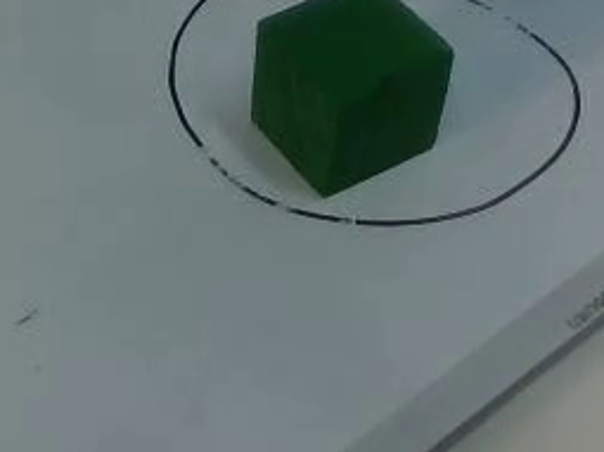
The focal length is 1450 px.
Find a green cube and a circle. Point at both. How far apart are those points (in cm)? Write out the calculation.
Green cube: at (351, 72), depth ≈ 49.7 cm
Circle: at (510, 124), depth ≈ 55.0 cm
Offset across the image ≈ 7.0 cm
Depth offset = 55.0 - 49.7 = 5.3 cm
Distance = √(offset across the image² + depth offset²) = √(7.0² + 5.3²) = 8.8 cm
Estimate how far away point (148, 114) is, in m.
0.56
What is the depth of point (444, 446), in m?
0.46
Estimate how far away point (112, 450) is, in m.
0.46
